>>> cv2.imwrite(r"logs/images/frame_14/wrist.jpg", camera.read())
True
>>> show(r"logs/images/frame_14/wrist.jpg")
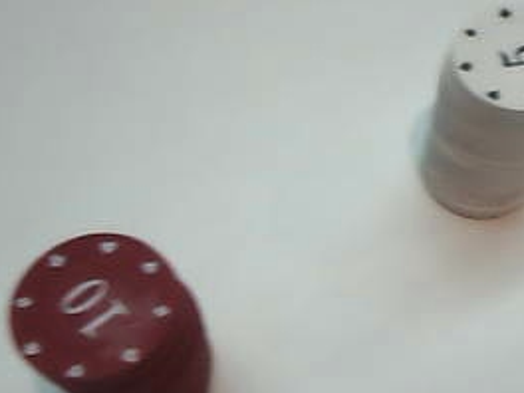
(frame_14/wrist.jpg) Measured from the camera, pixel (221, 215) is 287 millimeters away.
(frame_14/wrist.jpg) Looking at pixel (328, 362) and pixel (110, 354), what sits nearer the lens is pixel (110, 354).
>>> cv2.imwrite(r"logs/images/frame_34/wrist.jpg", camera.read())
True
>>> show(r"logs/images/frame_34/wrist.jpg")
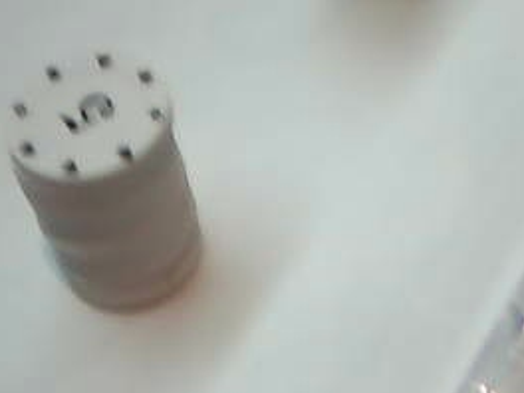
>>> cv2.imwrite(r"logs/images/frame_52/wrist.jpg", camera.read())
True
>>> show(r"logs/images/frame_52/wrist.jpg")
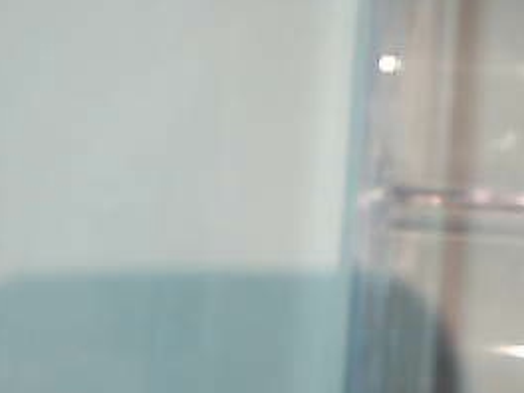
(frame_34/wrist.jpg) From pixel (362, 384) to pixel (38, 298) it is 92 millimeters.
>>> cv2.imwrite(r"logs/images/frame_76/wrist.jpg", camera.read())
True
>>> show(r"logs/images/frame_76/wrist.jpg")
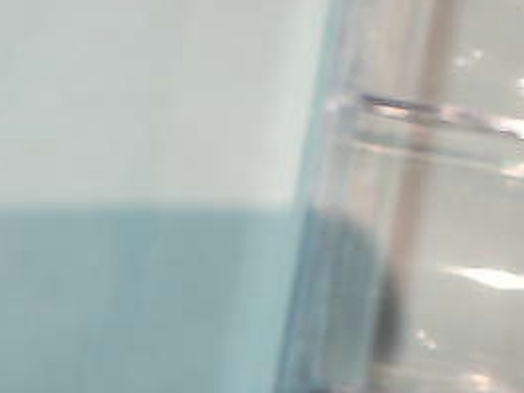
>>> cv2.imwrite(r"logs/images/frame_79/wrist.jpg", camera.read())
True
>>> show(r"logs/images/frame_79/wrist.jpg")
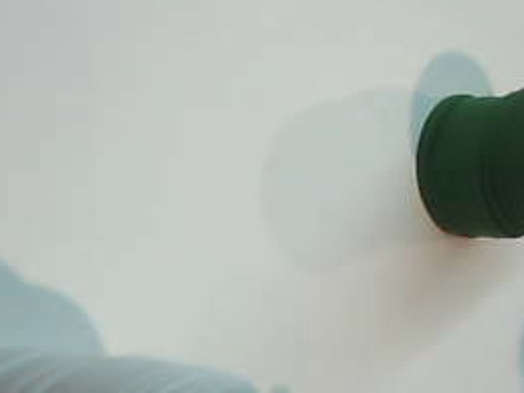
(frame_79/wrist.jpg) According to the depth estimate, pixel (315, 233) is 212 millimeters from the camera.
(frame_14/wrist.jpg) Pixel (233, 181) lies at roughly 294 millimeters from the camera.
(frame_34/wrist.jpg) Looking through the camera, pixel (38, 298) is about 250 millimeters away.
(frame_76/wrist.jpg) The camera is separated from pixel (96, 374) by 141 millimeters.
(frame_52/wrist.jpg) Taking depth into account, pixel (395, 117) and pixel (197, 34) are 35 millimeters apart.
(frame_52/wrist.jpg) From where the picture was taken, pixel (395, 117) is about 140 millimeters away.
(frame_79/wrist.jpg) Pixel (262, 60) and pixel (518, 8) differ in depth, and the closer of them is pixel (262, 60).
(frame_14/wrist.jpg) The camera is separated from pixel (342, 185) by 289 millimeters.
